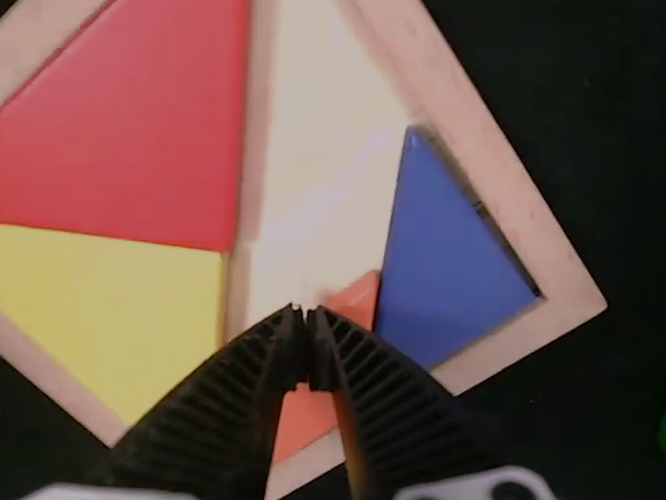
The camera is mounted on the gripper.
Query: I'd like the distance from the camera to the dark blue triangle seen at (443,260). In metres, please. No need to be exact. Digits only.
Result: 0.12
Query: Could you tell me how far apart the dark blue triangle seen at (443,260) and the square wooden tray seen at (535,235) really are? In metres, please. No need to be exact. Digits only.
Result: 0.02
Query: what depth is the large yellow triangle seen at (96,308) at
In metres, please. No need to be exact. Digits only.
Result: 0.12
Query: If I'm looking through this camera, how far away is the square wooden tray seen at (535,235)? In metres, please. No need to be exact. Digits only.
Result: 0.12
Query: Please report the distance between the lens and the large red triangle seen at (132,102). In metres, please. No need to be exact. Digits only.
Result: 0.11
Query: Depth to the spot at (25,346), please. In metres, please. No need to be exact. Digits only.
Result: 0.13
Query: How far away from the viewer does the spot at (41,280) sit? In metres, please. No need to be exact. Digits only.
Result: 0.12
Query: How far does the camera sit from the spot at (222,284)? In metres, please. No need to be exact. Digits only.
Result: 0.12
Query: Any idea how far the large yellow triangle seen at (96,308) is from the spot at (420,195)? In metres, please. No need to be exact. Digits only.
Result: 0.08
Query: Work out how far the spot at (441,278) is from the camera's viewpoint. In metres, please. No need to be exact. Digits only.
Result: 0.12
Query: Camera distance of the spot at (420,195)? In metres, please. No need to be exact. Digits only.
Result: 0.11
